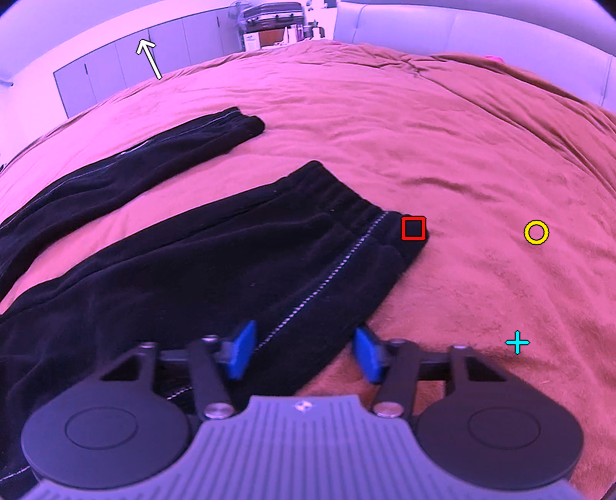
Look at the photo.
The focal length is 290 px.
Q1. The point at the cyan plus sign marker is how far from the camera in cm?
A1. 12.9 cm

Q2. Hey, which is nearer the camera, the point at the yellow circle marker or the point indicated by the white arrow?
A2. the point at the yellow circle marker

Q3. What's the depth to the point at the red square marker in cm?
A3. 18.1 cm

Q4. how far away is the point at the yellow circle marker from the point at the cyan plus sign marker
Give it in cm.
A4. 11.8 cm

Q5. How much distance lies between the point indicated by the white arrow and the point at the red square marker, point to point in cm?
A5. 346.1 cm

